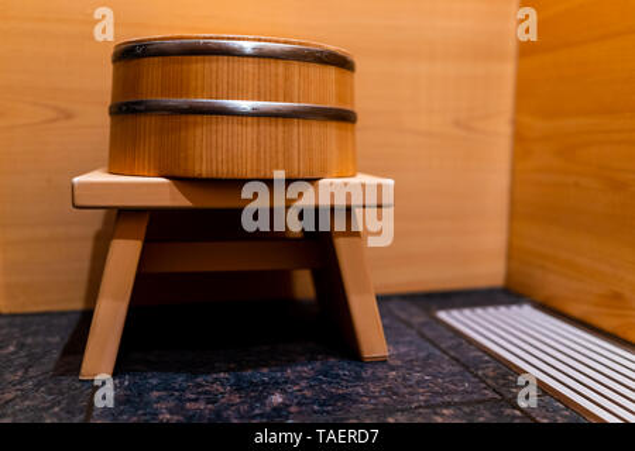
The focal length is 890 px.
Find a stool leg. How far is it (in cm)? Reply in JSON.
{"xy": [115, 293], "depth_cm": 83.8}
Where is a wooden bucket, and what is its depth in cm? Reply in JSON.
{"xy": [230, 109], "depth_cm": 79.4}
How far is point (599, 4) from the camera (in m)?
0.978
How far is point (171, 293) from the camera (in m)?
1.073
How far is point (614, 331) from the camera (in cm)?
98.1
